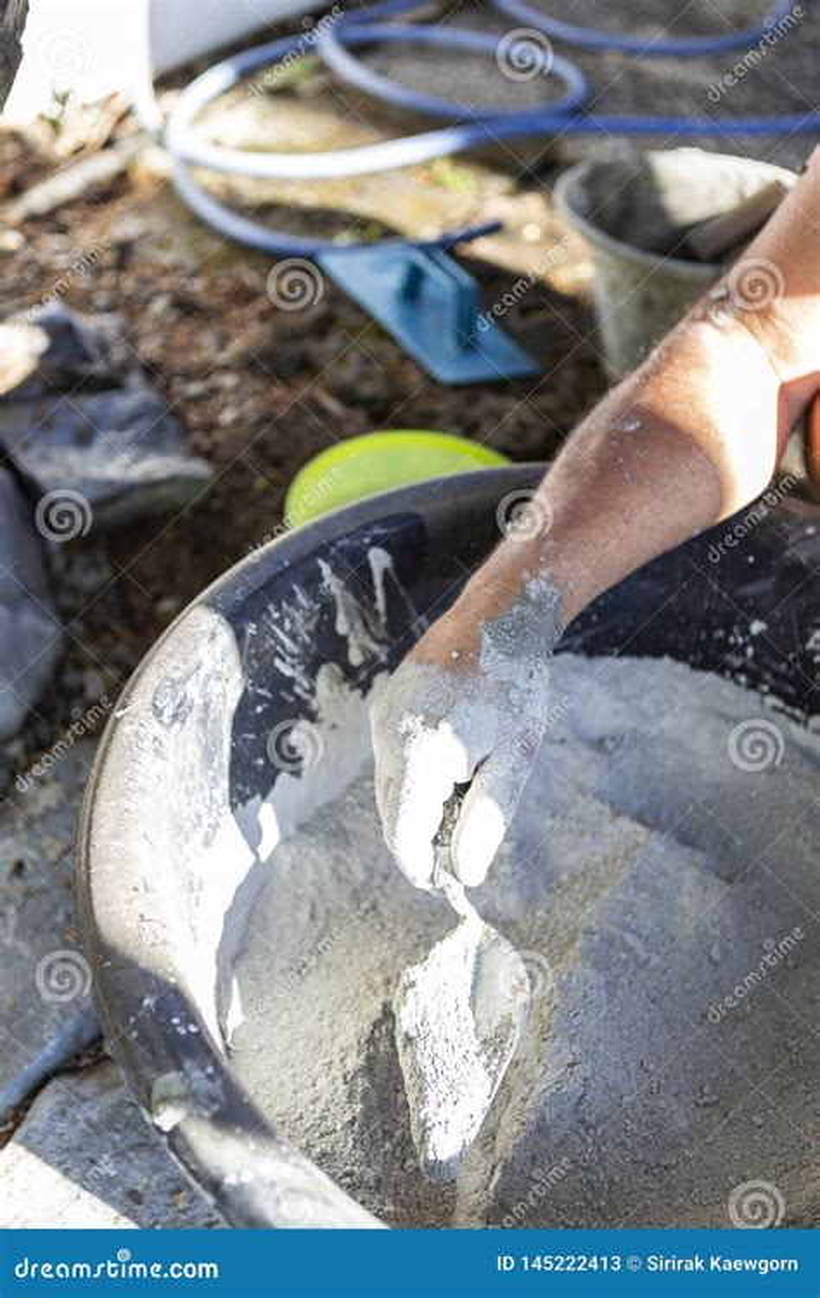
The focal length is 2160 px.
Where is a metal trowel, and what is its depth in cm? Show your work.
Position in the image: (455, 1023)
Opposite edges: (445, 1179), (459, 798)
Size in pixels = √((459 − 445)² + (1179 − 798)²) = 381 px
Real size ≈ 21.5 cm
Distance from the camera = focal length × real size ÷ size in pixels = 2160 × 21.5 ÷ 381 = 121.9 cm
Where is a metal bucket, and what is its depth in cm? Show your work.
Position in the image: (651, 236)
Opposite edges: (608, 371), (689, 149)
Size in pixels = √((689 − 608)² + (371 − 149)²) = 236 px
Real size ≈ 21.3 cm
Distance from the camera = focal length × real size ÷ size in pixels = 2160 × 21.3 ÷ 236 = 194.9 cm
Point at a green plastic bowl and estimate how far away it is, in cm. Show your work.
Position in the image: (379, 468)
Opposite edges: (288, 492), (500, 452)
Size in pixels = √((500 − 288)² + (492 − 452)²) = 216 px
Real size ≈ 16.9 cm
Distance from the camera = focal length × real size ÷ size in pixels = 2160 × 16.9 ÷ 216 = 169.0 cm
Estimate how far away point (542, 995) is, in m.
1.271
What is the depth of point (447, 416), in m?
1.968
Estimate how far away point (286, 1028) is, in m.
1.255
